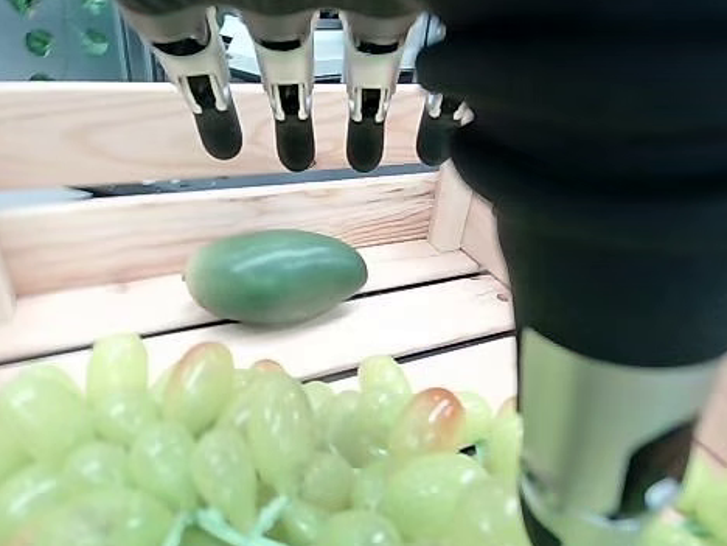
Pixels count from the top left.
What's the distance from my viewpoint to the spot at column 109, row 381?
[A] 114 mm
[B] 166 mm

[B] 166 mm

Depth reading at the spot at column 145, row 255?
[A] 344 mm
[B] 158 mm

[A] 344 mm

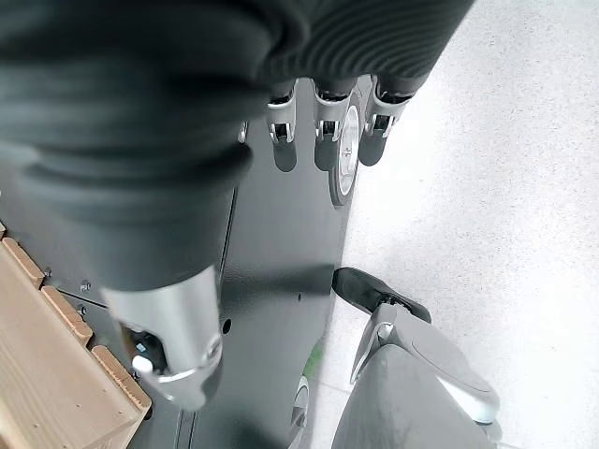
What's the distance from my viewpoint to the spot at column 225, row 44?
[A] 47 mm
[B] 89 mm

[A] 47 mm

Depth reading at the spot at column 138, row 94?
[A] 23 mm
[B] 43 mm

[B] 43 mm

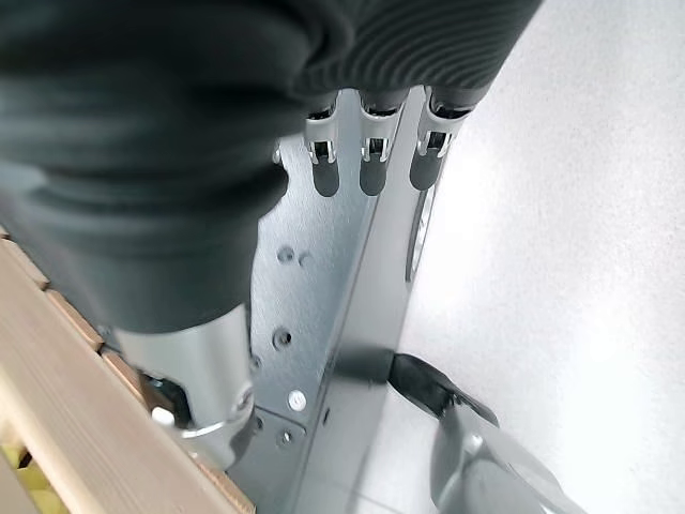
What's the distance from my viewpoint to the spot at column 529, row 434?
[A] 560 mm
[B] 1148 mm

[A] 560 mm

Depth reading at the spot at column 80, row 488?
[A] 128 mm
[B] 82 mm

[A] 128 mm

